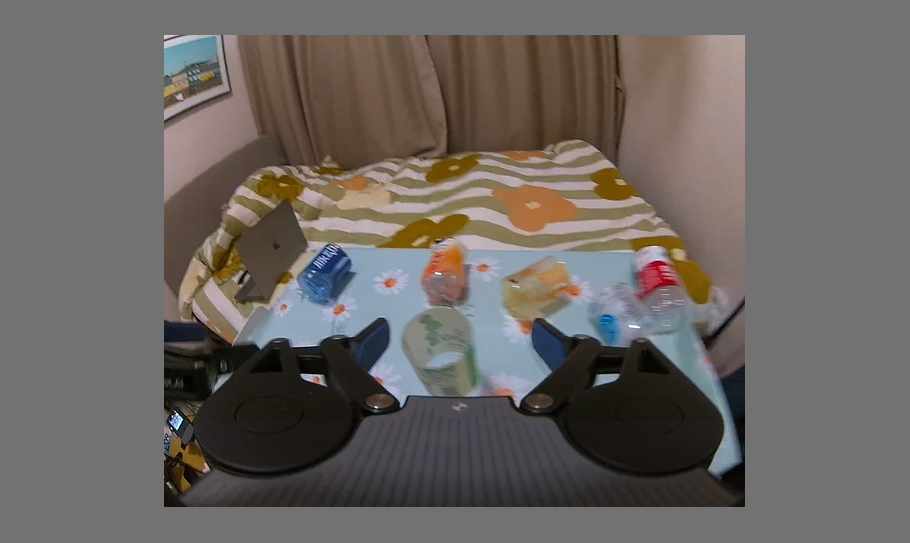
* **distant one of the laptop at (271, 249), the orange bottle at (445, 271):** laptop
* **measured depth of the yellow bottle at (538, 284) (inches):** 12.6
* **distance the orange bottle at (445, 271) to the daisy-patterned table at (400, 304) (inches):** 3.7
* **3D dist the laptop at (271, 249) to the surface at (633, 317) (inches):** 36.1
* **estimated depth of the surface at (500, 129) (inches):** 53.6
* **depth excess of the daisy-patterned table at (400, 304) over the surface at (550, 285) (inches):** 2.8
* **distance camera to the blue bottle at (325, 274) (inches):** 15.5
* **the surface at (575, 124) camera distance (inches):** 51.6
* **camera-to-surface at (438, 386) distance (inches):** 8.7
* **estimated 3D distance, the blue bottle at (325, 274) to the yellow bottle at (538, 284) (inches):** 12.4
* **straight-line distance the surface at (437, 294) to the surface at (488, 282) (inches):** 3.2
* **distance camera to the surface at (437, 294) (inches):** 14.7
